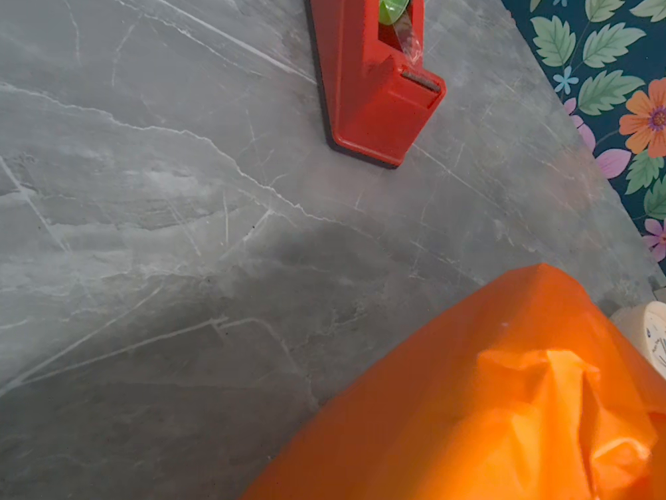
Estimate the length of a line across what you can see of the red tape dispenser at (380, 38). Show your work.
Physical size ≈ 8.0 cm
Opposite edges: (313, 49), (423, 32)
Apparent size = sqrt((423 - 313)^2 + (49 - 32)^2) = 111 px
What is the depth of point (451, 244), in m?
0.345
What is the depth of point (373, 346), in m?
0.265
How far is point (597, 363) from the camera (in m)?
0.120
